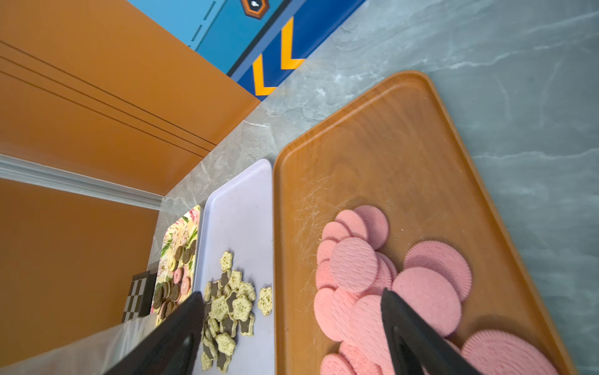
In the gripper's forward direction, the gap from the tips to the brown tray located at 388,145 measures 5.9 inches.
The TCP must translate sideways to align with the lilac tray located at 239,201, by 4.1 inches left.
Lining up the fingers on the brown tray located at 388,145 means moving them 3.8 inches right and 0.9 inches up.
Measured along the approach axis, the fingertips are short of the lilac tray located at 239,201 by 10.9 inches.
